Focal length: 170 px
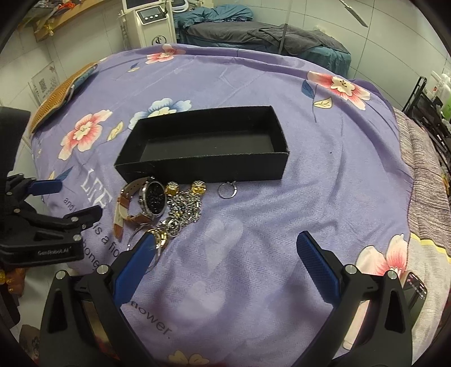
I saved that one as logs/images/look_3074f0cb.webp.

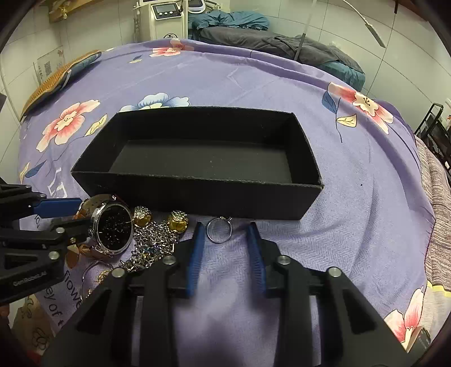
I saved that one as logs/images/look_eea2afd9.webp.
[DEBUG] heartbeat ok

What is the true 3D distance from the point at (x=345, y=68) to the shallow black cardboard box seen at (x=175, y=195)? 97.0 centimeters
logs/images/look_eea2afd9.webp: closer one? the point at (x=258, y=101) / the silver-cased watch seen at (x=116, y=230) The silver-cased watch seen at (x=116, y=230)
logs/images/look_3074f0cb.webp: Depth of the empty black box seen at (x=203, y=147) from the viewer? 23.4 centimeters
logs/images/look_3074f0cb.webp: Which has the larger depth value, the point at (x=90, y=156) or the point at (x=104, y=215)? The point at (x=90, y=156)
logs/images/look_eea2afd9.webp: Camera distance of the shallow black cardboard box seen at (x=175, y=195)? 11.4 centimeters
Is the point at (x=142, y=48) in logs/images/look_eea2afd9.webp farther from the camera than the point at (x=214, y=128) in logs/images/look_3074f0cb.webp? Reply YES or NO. YES
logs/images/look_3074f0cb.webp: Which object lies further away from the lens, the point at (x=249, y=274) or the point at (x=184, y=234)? The point at (x=184, y=234)
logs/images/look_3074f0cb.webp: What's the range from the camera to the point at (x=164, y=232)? 16.7 centimeters
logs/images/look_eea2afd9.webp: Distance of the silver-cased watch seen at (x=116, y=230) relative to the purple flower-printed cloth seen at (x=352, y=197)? 20.5 centimeters
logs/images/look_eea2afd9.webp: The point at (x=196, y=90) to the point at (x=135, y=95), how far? 12.2 centimeters
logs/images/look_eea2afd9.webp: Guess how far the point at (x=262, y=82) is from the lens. 29.9 centimeters
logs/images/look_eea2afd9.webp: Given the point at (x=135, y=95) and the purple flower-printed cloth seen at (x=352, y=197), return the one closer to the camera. The purple flower-printed cloth seen at (x=352, y=197)
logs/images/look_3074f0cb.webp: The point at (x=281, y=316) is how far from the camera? 10.9 centimeters
